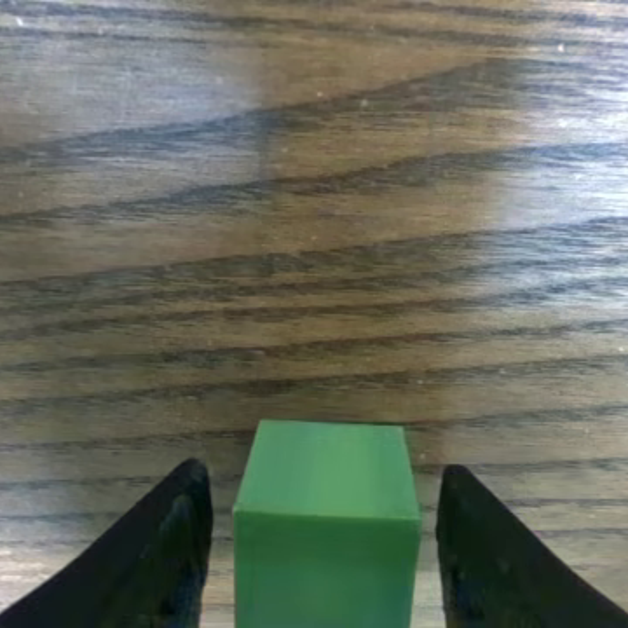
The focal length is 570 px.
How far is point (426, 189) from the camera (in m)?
0.089
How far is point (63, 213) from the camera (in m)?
0.092
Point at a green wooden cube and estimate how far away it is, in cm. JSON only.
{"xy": [327, 503], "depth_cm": 7.9}
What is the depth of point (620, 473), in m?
0.103
